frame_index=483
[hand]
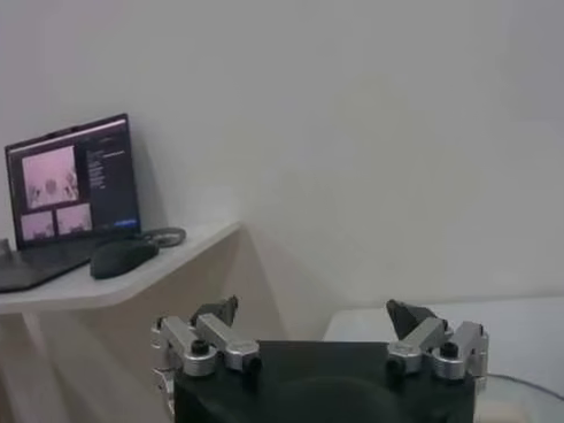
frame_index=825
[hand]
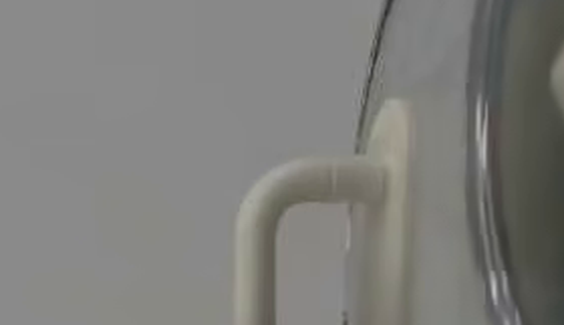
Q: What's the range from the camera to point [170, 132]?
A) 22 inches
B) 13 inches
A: A) 22 inches
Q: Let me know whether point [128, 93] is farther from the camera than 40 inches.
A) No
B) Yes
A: A) No
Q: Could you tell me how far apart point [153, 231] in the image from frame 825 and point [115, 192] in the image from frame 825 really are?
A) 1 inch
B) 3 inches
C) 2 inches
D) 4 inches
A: C) 2 inches
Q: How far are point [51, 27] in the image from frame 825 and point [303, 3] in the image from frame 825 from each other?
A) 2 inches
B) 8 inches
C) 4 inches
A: B) 8 inches
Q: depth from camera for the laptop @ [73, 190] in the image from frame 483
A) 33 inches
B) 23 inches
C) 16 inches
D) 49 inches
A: A) 33 inches
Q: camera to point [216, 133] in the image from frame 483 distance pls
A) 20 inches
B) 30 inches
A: B) 30 inches
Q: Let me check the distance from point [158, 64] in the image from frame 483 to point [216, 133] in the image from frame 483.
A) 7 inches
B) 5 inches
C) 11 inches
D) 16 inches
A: A) 7 inches
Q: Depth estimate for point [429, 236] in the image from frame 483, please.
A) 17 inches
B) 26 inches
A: B) 26 inches
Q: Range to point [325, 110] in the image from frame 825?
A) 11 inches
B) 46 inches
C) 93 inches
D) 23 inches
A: D) 23 inches
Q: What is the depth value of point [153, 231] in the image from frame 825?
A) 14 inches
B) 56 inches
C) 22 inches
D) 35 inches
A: C) 22 inches
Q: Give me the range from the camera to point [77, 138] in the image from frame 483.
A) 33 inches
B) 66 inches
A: A) 33 inches
